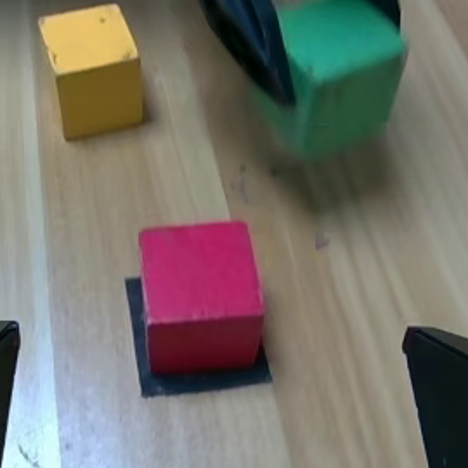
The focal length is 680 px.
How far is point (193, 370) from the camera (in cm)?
26.1
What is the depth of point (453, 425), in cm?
11.0
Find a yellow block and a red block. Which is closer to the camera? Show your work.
Yellow block: pixel (89, 42), depth: about 30.5 cm
Red block: pixel (201, 285), depth: about 23.8 cm
Comparison: 23.8 < 30.5
Answer: red block
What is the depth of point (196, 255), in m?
0.244
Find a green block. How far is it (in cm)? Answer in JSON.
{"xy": [347, 54], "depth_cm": 24.7}
